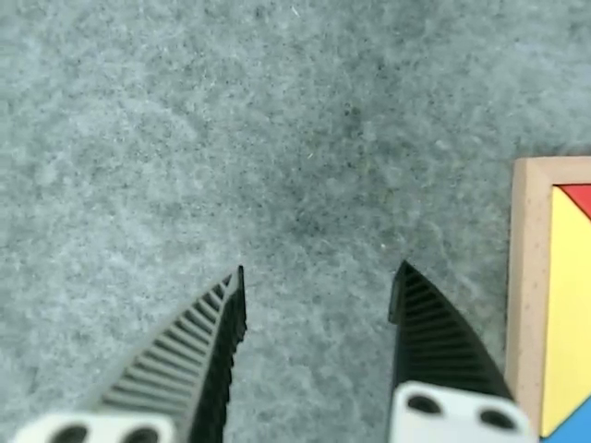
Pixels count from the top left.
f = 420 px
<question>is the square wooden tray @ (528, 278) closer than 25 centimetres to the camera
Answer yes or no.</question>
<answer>yes</answer>
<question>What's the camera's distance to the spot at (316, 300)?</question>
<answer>approx. 16.0 centimetres</answer>
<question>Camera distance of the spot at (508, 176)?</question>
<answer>approx. 15.9 centimetres</answer>
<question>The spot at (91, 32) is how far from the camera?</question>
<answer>approx. 14.9 centimetres</answer>
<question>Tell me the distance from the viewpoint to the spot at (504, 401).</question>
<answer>approx. 7.6 centimetres</answer>
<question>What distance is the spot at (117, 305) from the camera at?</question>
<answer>approx. 15.8 centimetres</answer>
